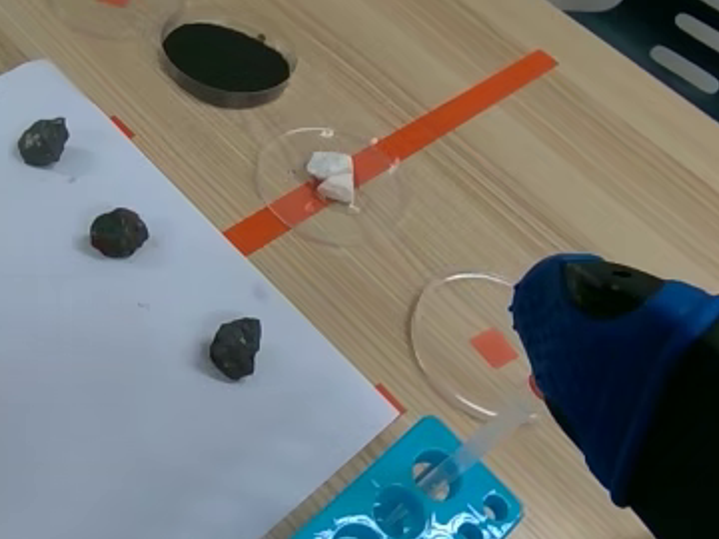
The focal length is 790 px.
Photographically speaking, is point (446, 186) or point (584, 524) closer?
point (584, 524)

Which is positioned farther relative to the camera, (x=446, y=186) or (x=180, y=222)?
(x=446, y=186)

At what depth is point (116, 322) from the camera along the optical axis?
0.364 m

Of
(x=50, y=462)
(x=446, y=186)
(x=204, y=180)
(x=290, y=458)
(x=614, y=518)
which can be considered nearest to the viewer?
(x=50, y=462)

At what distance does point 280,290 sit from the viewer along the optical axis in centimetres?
40.5

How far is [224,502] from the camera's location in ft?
1.086

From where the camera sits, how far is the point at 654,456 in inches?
3.73

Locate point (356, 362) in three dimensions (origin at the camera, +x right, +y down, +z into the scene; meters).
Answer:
(-0.002, 0.046, 0.393)

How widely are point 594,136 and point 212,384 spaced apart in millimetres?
336

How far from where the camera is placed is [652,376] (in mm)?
92

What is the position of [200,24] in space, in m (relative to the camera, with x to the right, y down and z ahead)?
(-0.105, -0.162, 0.505)

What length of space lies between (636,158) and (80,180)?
37.2cm

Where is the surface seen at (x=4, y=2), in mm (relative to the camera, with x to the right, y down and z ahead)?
(-223, -169, 468)

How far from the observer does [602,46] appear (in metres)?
0.630

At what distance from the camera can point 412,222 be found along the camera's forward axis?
0.460m

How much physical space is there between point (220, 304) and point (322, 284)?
0.187ft

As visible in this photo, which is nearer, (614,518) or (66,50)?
(614,518)

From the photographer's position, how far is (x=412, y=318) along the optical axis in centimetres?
41.9

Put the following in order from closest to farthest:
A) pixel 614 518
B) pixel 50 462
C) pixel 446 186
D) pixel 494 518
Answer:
pixel 494 518
pixel 50 462
pixel 614 518
pixel 446 186

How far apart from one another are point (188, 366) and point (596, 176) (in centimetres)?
31.0

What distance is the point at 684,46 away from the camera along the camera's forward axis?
119.2cm

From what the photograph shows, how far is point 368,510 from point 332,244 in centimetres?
18.9
